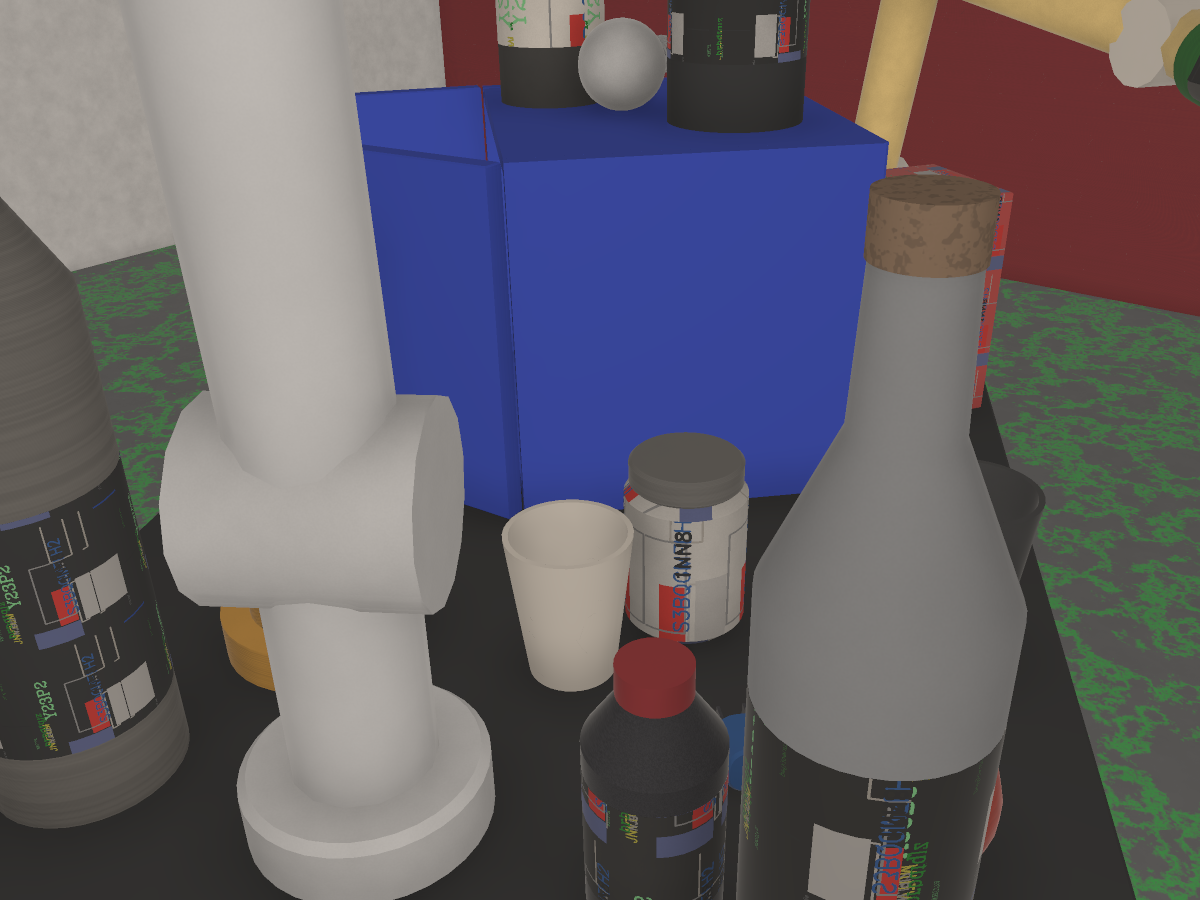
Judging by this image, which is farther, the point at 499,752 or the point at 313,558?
the point at 499,752

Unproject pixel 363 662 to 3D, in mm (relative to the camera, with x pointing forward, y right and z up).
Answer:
(415, -90, -81)

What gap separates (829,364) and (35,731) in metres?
0.483

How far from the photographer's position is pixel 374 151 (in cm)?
64.6

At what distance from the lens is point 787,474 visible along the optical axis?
72.8 cm

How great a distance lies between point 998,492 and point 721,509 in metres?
0.146

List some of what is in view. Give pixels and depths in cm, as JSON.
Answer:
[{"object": "bulb", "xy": [622, 63], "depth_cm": 70.8}]

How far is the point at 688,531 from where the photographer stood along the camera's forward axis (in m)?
0.553

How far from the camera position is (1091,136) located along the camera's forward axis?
10.204 ft

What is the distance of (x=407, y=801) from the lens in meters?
0.447

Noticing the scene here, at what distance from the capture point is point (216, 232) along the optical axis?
0.330m

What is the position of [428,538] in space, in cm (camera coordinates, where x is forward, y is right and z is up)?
(39.3, -6.2, -3.2)

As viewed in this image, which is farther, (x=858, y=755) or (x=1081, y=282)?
(x=1081, y=282)

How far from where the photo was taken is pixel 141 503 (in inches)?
89.42

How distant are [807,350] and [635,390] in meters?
0.112

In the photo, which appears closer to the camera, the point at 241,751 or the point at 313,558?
the point at 313,558

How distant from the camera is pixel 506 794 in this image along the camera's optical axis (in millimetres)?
497

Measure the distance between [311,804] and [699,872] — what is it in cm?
16.0
